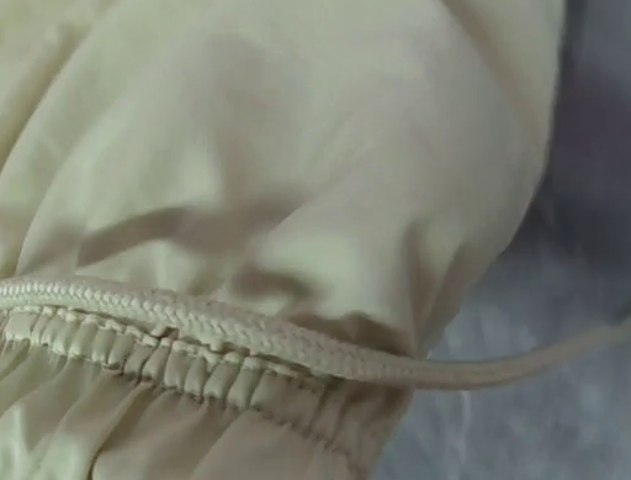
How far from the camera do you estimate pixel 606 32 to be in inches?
9.53

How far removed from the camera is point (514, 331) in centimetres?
22.4

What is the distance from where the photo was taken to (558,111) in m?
0.24

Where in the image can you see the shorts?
(201, 157)

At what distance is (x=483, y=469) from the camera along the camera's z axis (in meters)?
0.21

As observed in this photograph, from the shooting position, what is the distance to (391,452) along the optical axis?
23.0 cm

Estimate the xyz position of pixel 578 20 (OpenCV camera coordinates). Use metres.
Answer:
(0.149, -0.131, 0.250)

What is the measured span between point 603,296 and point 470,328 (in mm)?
66

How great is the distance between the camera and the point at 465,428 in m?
0.22

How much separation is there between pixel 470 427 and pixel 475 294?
2.45 inches

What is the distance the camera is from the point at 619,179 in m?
0.22

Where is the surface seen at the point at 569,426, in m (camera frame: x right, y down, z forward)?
(0.115, 0.082, 0.203)

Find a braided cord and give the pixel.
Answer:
(201,323)

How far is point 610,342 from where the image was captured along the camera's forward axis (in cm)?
20.6

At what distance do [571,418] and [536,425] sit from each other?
1.7 centimetres
